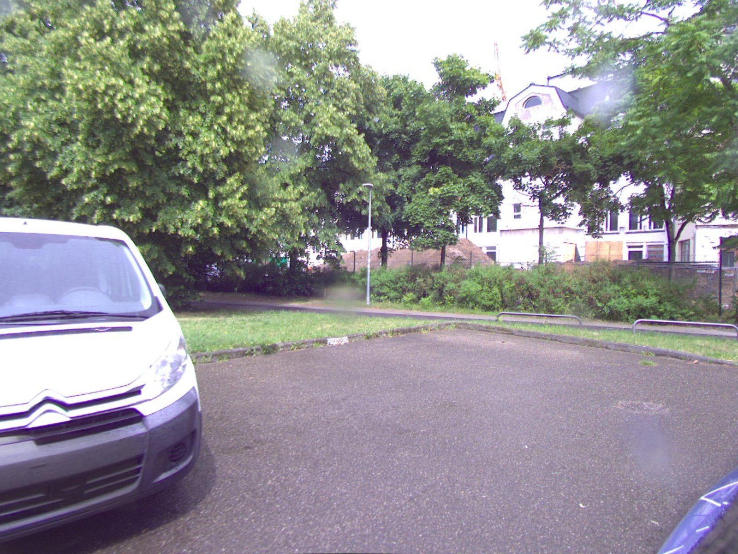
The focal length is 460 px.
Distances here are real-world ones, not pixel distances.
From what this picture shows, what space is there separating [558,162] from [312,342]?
12811 mm

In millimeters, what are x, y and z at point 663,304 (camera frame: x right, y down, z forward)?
(8726, 779, 14025)

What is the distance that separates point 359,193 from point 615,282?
35.5 ft

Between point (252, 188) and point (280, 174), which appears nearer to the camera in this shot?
point (252, 188)

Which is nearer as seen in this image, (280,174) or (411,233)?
(280,174)

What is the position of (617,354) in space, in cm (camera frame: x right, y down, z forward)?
(443, 132, 842)

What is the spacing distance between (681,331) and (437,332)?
6483 mm

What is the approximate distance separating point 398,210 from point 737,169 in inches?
458

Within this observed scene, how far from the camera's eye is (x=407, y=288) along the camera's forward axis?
18560 mm

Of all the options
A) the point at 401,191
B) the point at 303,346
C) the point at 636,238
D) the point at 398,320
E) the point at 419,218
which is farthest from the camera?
the point at 636,238

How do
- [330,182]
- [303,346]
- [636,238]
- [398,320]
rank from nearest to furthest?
[303,346], [398,320], [330,182], [636,238]

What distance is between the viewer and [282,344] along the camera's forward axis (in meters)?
8.17

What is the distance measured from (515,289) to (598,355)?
8.46 m

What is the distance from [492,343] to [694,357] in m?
3.30

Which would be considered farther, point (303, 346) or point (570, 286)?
point (570, 286)

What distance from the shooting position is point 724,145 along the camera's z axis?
13772 millimetres

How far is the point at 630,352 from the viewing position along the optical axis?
8505 mm

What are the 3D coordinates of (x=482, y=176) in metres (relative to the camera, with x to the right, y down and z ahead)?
(4.39, -3.78, 18.01)

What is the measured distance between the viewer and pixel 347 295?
20.9 meters

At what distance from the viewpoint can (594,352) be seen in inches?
329

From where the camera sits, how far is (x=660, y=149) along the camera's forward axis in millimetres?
13417

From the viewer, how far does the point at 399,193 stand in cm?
1963

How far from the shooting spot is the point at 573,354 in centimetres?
810
